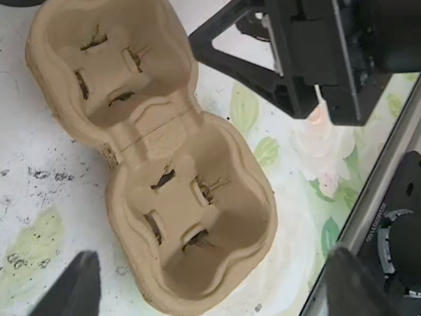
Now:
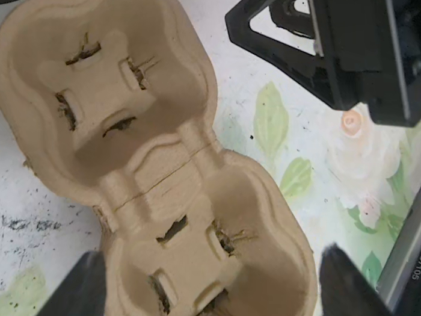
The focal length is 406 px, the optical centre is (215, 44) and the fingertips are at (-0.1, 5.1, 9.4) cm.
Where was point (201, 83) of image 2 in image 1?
[185, 62]
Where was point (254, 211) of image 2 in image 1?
[227, 160]
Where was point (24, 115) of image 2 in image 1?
[54, 75]
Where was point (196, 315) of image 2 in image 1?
[182, 247]
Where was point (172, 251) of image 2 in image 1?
[163, 196]
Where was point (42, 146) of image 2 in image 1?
[68, 98]
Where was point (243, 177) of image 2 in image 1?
[218, 133]
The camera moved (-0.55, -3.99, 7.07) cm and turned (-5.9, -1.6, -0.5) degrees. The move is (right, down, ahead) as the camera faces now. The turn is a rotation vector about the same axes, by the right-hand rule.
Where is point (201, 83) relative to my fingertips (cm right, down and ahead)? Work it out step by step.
Match in image 1: (185, 62)
Lens distortion: small
Without the rotation = (185, 62) rotated by (5.9, 1.6, 0.5) degrees = (196, 20)
Parallax in y = 20 - 83 = -63 px
Pixels from centre = 20 - 44 = -24 px
Depth = (focal length · move down - pixels from centre · move ahead) / parallax = (406 · (-3.99) - (-24) · 7.07) / (-63) = (-1619.94 - (-169.68)) / (-63) = -1450.26 / (-63) = 23.0 cm
Right of the camera ≈ -0.8 cm
Down from the camera ≈ 2.0 cm
From the fingertips = (right, down, depth) - fingertips = (-0.8, 2.0, 23.0) - (-0.1, 5.1, 9.4) = (-0.7, -3.1, 13.6) cm
Between the fingers? no
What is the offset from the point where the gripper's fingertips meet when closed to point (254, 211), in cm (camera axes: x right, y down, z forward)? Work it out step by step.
Match in image 1: (227, 160)
Lens distortion: small
Without the rotation = (227, 160) rotated by (5.9, 1.6, 0.5) degrees = (237, 116)
Parallax in y = 116 - 211 = -95 px
Pixels from centre = 116 - 44 = 72 px
Depth = (focal length · move down - pixels from centre · move ahead) / parallax = (406 · (-3.99) - 72 · 7.07) / (-95) = (-1619.94 - 509.04) / (-95) = -2128.98 / (-95) = 22.4 cm
Right of the camera ≈ 2.2 cm
Down from the camera ≈ 8.6 cm
From the fingertips = (right, down, depth) - fingertips = (2.2, 8.6, 22.4) - (-0.1, 5.1, 9.4) = (2.3, 3.5, 13.0) cm
Between the fingers? no
